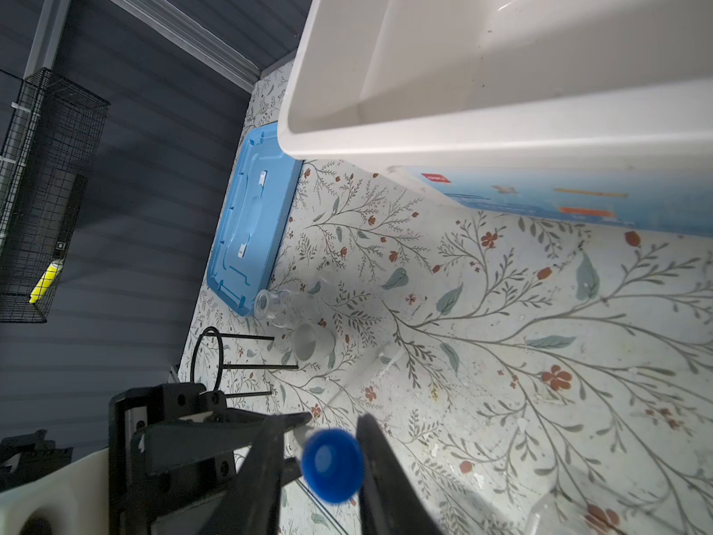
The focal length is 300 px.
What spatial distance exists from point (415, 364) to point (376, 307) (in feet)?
0.232

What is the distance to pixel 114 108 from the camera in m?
0.559

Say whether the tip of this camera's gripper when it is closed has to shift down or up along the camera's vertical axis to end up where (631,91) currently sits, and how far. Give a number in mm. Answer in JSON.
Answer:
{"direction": "up", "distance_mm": 87}

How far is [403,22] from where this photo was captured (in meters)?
0.240

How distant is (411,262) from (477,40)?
0.689 ft

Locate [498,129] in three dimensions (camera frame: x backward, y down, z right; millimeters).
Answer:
(-97, -40, 43)

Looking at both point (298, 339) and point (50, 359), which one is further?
point (50, 359)

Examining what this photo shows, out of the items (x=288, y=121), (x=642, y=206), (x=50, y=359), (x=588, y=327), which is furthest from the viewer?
(x=50, y=359)

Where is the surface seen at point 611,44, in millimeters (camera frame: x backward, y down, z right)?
(-237, -150, 181)

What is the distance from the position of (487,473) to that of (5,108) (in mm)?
842

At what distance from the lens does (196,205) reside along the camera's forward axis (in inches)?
27.69

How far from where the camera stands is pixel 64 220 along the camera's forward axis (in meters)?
0.429

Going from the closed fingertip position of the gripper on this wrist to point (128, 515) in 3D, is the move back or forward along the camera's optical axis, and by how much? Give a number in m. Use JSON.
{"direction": "forward", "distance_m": 0.037}

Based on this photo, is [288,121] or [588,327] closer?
[288,121]

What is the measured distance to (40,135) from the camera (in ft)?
1.582

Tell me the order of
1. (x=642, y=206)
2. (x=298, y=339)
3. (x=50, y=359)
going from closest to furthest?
(x=642, y=206) < (x=298, y=339) < (x=50, y=359)

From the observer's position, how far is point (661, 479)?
0.615ft

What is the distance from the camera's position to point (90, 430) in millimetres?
620

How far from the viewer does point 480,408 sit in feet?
0.822

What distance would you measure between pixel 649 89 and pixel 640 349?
0.181m

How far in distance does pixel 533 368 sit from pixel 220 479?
0.724 ft

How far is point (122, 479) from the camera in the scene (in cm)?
14.0

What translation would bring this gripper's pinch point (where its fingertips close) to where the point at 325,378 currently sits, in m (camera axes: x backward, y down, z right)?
(-0.271, 0.078, -0.027)

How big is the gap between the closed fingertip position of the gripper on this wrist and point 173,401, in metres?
0.136

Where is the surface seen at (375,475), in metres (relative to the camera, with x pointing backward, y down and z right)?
(-0.073, 0.046, 0.004)

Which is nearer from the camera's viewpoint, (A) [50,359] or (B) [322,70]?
(B) [322,70]

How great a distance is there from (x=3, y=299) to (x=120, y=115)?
397mm
